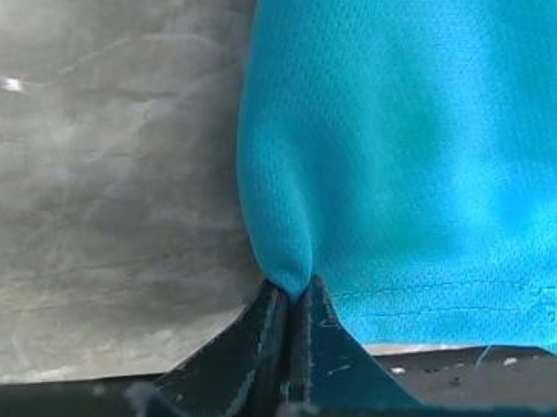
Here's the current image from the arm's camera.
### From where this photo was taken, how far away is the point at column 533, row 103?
That's 5.1 in.

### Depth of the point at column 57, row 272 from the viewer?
Maybe 5.0 in.

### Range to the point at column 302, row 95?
4.4 in or so.

